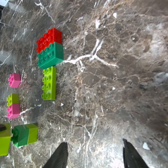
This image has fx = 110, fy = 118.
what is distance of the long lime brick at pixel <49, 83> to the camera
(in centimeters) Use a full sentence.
The camera depth at the long lime brick at pixel <49, 83> is 22.8cm.
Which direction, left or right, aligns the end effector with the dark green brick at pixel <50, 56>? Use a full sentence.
For alignment with the dark green brick at pixel <50, 56>, the direction of travel is left.
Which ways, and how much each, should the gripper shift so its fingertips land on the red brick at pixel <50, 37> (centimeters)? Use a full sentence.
I can touch the red brick at pixel <50, 37> with my fingertips by moving 8.8cm to the left, 6.3cm up and 16.8cm forward.
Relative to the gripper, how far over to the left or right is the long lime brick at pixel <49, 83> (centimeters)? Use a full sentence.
The arm's lateral step to align the jaws with the long lime brick at pixel <49, 83> is 9.3cm to the left.
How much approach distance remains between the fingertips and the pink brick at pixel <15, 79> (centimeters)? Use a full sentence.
Projected onto the approach axis, the distance from the fingertips to the pink brick at pixel <15, 79> comes to 24.5cm.
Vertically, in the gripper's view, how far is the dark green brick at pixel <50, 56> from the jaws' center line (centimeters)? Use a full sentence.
On the wrist cam picture, the dark green brick at pixel <50, 56> is away from where the fingers aim, vertically, by 3.6cm up.
